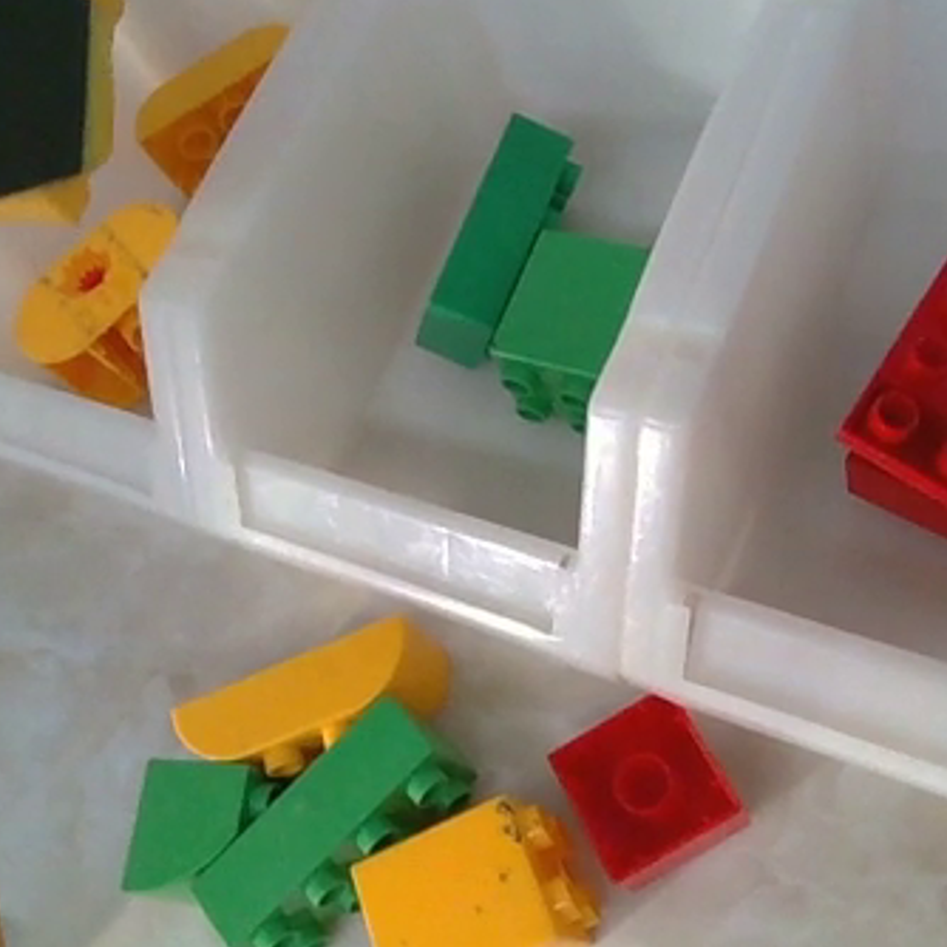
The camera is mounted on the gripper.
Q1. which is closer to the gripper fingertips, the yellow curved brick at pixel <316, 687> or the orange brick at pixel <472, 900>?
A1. the orange brick

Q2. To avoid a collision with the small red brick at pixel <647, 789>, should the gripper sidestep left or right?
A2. left

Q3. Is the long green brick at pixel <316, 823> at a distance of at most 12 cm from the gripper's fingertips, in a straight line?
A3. no

